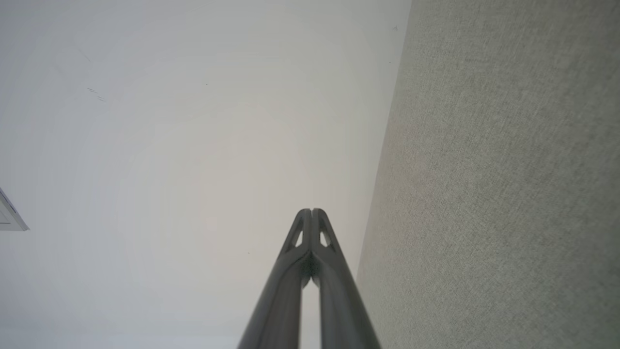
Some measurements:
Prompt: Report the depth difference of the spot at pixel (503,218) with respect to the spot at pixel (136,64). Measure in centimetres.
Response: -31.0

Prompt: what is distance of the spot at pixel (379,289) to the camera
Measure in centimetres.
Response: 38.5

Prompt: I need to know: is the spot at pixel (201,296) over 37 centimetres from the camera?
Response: yes

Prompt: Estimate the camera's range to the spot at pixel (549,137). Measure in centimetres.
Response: 12.2

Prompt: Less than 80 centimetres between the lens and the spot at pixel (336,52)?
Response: yes

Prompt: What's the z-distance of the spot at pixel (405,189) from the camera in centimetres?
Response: 28.8

